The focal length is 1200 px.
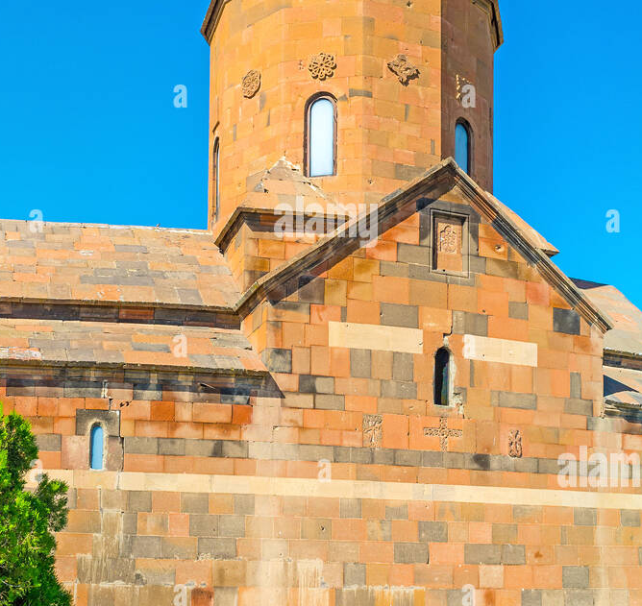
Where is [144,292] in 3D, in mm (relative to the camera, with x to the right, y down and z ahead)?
(-2086, -127, 14167)

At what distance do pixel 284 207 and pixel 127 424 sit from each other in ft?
11.9

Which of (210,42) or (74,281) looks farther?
(210,42)

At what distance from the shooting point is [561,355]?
1450cm

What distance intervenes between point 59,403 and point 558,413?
5880 millimetres

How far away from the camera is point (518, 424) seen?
14.0 m

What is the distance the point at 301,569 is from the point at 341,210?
4699 mm

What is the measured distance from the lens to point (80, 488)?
12.2 metres

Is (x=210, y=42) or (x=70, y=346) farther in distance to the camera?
(x=210, y=42)

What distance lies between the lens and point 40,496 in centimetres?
942

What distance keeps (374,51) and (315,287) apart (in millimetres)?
4069

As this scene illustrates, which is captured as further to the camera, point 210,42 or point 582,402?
point 210,42

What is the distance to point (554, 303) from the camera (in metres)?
14.5

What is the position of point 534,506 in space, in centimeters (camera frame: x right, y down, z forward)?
(248, 236, 1394)

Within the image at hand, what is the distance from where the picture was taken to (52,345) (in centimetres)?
1288

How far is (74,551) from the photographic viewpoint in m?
12.1

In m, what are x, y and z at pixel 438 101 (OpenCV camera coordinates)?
(1.59, -2.72, 16.06)

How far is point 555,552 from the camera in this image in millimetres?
13997

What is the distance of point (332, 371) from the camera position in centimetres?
1323

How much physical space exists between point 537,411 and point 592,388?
941 millimetres

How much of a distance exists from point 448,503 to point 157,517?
327cm
